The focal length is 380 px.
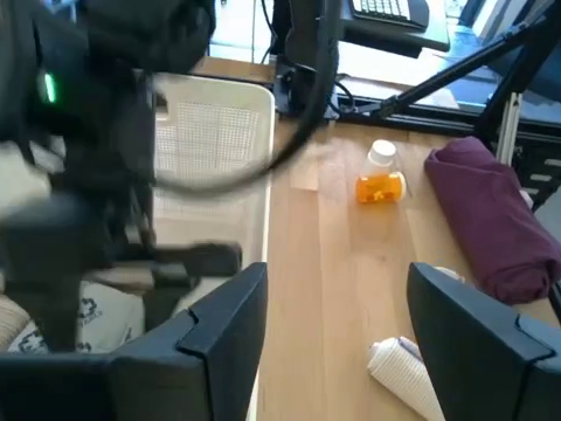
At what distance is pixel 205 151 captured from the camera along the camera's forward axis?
46.0 centimetres

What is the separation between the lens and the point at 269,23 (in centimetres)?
78.5

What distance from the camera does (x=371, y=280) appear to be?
1.699 ft

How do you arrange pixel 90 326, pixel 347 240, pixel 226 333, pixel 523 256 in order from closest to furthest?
pixel 226 333, pixel 90 326, pixel 523 256, pixel 347 240

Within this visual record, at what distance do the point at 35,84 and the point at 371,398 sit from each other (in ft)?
1.37

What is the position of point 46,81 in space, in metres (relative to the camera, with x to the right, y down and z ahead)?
(-0.110, -0.061, 0.180)

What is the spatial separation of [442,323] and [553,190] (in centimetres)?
97.0

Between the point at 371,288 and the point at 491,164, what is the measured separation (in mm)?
279

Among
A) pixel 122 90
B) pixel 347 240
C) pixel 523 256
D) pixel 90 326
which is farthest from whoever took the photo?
pixel 347 240

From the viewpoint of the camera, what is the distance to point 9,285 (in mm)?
230

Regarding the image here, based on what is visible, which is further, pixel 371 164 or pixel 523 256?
pixel 371 164

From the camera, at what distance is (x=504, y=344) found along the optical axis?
2.34 inches

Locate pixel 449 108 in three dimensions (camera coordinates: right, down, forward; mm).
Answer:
(364, -220, 803)

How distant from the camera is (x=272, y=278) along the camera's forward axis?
0.50 meters

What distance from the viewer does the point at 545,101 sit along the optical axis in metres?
2.24

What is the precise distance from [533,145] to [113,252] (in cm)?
85.3

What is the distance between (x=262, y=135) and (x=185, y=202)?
166 mm

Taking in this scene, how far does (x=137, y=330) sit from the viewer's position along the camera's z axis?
38.8 centimetres

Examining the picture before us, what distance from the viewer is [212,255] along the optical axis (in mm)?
254

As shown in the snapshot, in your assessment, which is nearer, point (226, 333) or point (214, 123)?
point (226, 333)

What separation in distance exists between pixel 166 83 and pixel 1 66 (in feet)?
0.81

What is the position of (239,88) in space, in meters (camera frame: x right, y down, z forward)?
(-0.043, -0.129, 0.400)

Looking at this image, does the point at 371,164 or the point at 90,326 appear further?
the point at 371,164
